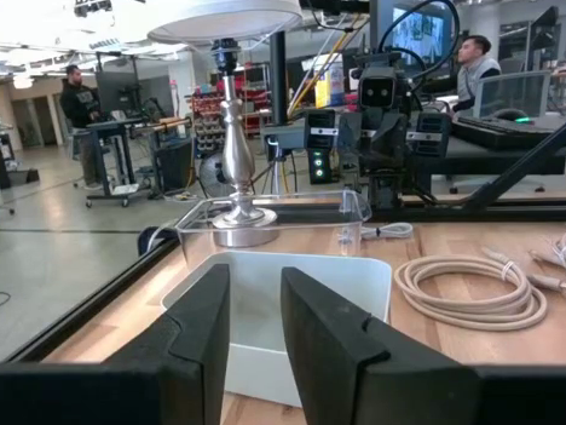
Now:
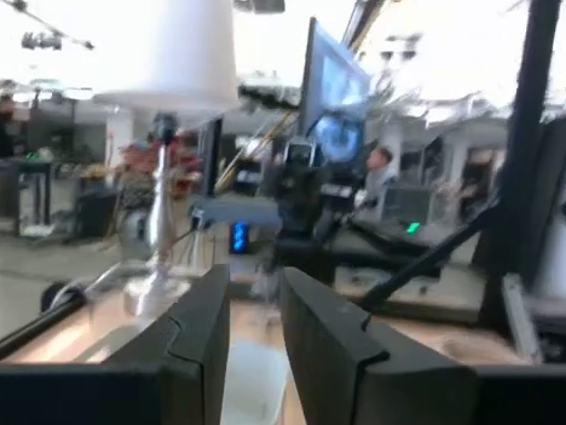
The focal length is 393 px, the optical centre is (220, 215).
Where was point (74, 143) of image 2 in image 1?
[141, 99]
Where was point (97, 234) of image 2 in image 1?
[179, 184]
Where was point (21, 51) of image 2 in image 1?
[76, 19]
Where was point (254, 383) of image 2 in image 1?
[353, 295]
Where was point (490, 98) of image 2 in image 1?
out of view
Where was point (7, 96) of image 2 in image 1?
[73, 66]
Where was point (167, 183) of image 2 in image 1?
[236, 113]
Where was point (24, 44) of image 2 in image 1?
[77, 11]
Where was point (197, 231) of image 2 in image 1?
[275, 161]
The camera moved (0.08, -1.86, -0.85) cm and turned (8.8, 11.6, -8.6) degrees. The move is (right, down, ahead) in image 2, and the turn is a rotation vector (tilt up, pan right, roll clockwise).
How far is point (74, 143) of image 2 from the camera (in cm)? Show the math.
In image 1: (141, 99)
Lens distortion: small
Corrected for the turn = (141, 99) rotated by (-8.8, -11.6, 8.6) degrees = (73, 141)
Parallax in y = 141 - 143 = -2 px, too small to triangulate
Depth ≈ 518.2 cm
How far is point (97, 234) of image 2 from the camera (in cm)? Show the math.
In image 1: (179, 184)
Lens distortion: small
Corrected for the turn = (179, 184) rotated by (-8.8, -11.6, 8.6) degrees = (97, 232)
Parallax in y = 232 - 234 = -2 px, too small to triangulate
Depth ≈ 509.2 cm
